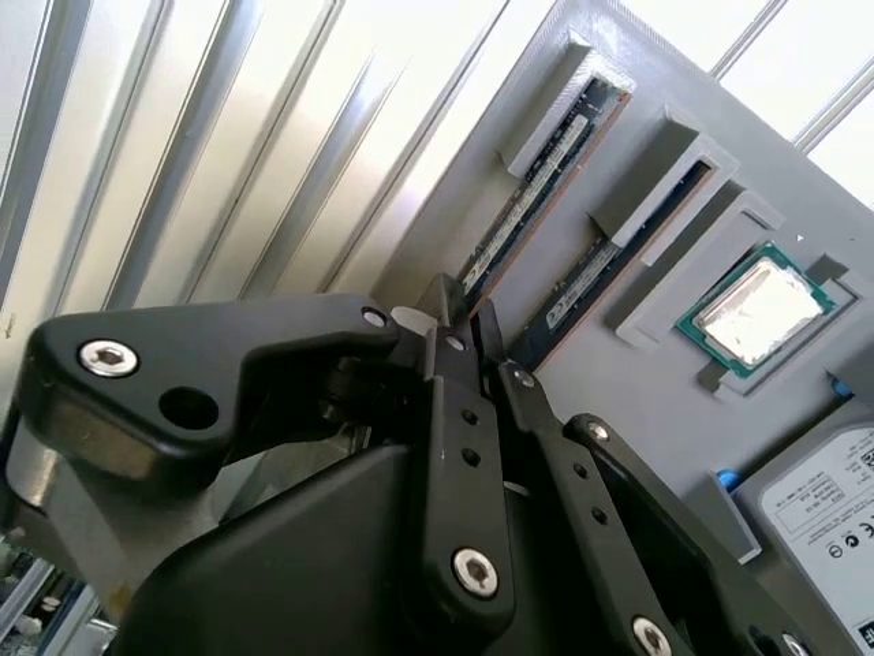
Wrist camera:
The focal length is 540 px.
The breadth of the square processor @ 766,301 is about 3.7 centimeters.
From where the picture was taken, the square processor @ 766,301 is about 17.3 centimeters away.
